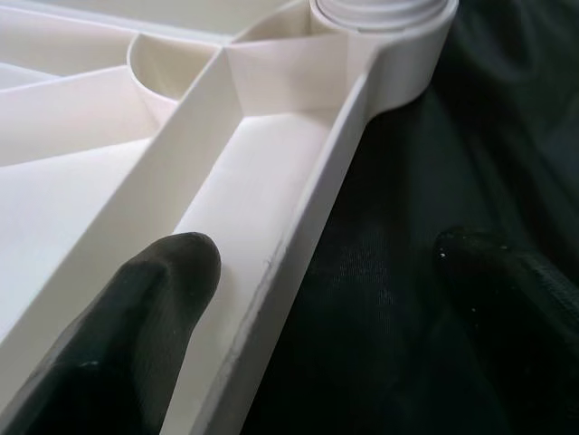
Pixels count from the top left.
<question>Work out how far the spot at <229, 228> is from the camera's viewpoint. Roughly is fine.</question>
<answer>About 14cm.</answer>
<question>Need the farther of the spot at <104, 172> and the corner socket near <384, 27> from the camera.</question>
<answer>The spot at <104, 172> is the farther one.</answer>
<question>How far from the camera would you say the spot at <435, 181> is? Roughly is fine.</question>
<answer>Depth: 15cm.</answer>
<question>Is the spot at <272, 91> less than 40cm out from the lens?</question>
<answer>yep</answer>
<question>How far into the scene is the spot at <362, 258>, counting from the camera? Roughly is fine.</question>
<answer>13cm, roughly.</answer>
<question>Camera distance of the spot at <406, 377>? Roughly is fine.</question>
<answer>10cm from the camera.</answer>
